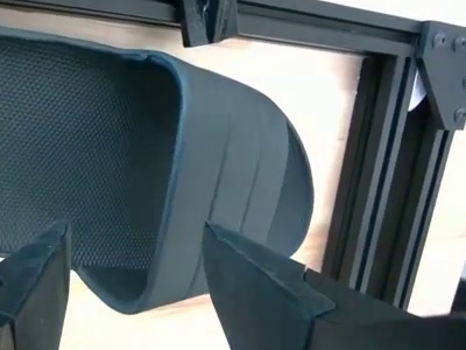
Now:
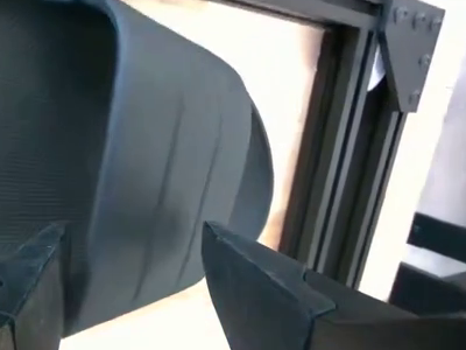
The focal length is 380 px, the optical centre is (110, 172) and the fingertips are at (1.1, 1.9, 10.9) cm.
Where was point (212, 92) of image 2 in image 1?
[254, 124]
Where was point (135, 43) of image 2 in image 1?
[195, 94]
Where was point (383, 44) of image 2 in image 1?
[422, 69]
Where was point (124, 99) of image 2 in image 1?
[185, 139]
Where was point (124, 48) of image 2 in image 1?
[185, 99]
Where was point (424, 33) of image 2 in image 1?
out of view
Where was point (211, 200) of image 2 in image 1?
[253, 212]
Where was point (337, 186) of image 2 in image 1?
[380, 198]
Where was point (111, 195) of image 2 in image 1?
[175, 207]
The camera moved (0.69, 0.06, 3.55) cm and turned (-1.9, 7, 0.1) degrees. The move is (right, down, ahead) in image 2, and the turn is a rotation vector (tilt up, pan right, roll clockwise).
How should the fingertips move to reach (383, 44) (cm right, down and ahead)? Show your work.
In image 1: (422, 69)
Lens distortion: small
With the camera's turn undone = (422, 69) rotated by (1.9, -7, -0.1) degrees = (353, 64)
Shift in x = 353 - 383 = -30 px
Pixels from centre = 353 - 110 = 243 px
Depth = (focal length * move right - pixels from centre * move ahead) / shift = (380 * 0.69 - 243 * 3.55) / (-30) = (262.2 - 862.65) / (-30) = -600.45 / (-30) = 20.0 cm
Right of the camera ≈ 14.6 cm
Down from the camera ≈ -6.8 cm
Offset = (right, down, depth) - fingertips = (14.6, -6.8, 20.0) - (1.1, 1.9, 10.9) = (13.5, -8.7, 9.1) cm
Would closing now pinch that exact spot? no
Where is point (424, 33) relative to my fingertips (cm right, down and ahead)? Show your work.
In image 1: out of view, so can't triangulate
Depth by eye ≈ 22.3 cm
Right of the camera ≈ 18.7 cm
Down from the camera ≈ -8.2 cm
Offset = (right, down, depth) - fingertips = (18.7, -8.2, 22.3) - (1.1, 1.9, 10.9) = (17.6, -10.1, 11.4) cm
Would closing now pinch that exact spot? no
